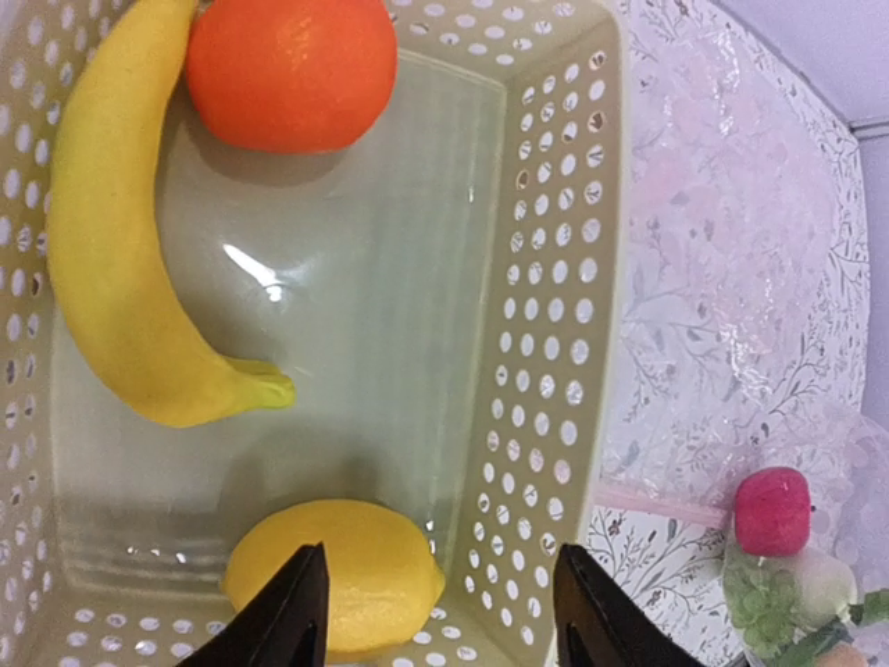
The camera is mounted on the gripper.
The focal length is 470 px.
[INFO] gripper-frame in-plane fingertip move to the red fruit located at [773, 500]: right 25.9 centimeters / down 16.0 centimeters
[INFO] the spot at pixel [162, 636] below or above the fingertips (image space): below
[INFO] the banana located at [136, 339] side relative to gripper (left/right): left
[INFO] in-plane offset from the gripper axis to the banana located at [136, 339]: left 8.4 centimeters / up 3.6 centimeters
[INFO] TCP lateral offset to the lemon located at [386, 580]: left 1.9 centimeters
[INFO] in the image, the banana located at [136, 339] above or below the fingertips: above
